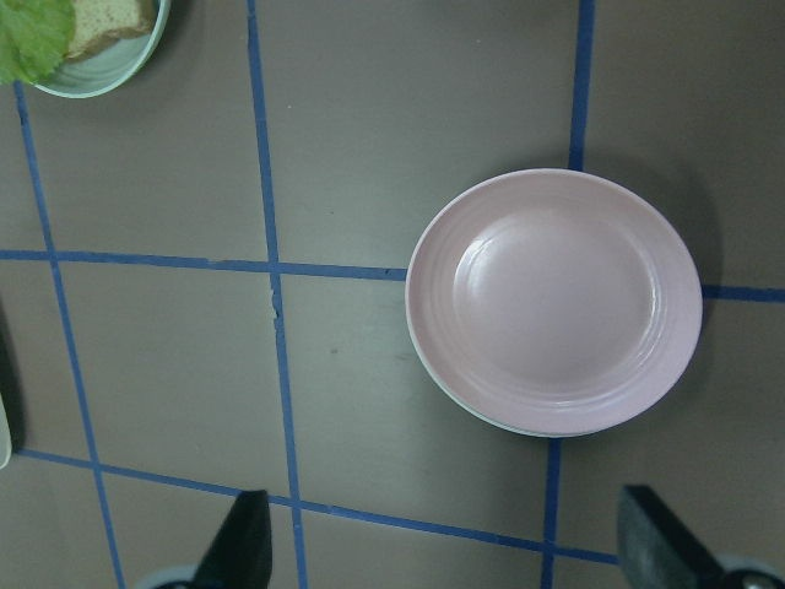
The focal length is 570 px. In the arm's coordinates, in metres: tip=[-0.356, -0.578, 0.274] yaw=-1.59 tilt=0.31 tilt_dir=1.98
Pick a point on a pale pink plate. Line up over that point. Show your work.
Pale pink plate: at (555, 303)
Going straight down, the gripper lands at: (521, 284)
Gap right in the image ≈ 0.024 m
Gap up in the image ≈ -0.014 m
Image right, in the arm's axes = (cos(yaw), sin(yaw)) = (cos(-1.59), sin(-1.59)) = (-0.019, -1.000)
Image up, in the arm's axes = (-sin(yaw), cos(yaw)) = (1.000, -0.019)
Move = gap right × image right + gap up × image up = 0.024 × (-0.019, -1.000) + (-0.014) × (1.000, -0.019) = (-0.014, -0.024) m
Target = tip + move = (-0.356, -0.578) + (-0.014, -0.024) = (-0.370, -0.602) m
Length of the move = √((-0.014)² + (-0.024)²) = 0.028 m
Lined up to begin with (within 0.02 m)? 0.028 ≥ 0.02, so no
